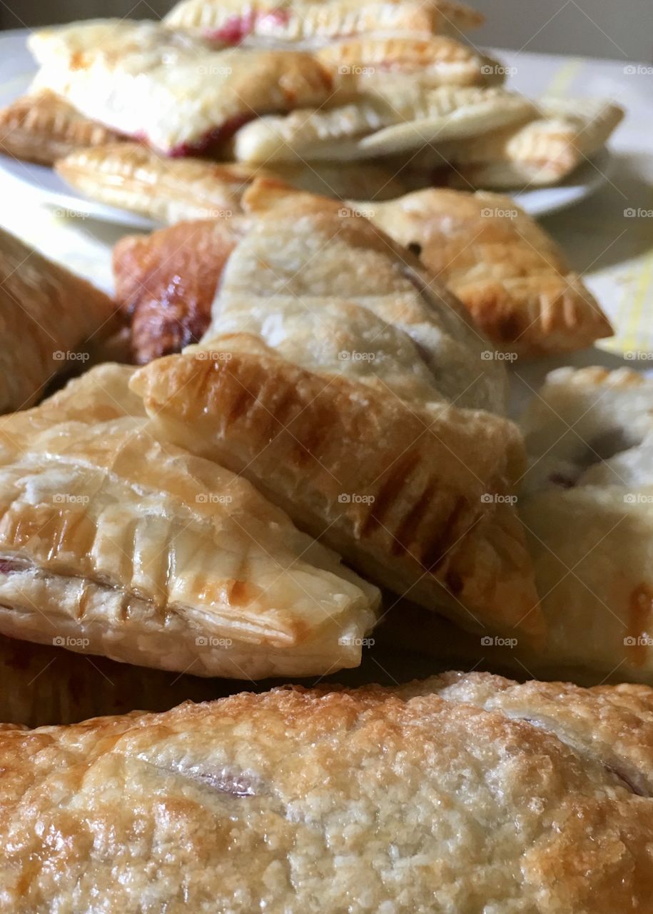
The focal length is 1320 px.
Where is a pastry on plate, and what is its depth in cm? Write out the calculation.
Pixel: (358, 408)
Edges: (234, 251), (533, 632)
Span in the image = sqrt((533 - 234)^2 + (632 - 251)^2) = 484 px
True span: about 10.5 cm
Depth = focal length * true span / span in the image = 1320 * 10.5 / 484 = 28.6 cm
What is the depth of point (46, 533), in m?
0.270
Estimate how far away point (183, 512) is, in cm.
27.3
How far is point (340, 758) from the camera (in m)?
0.242
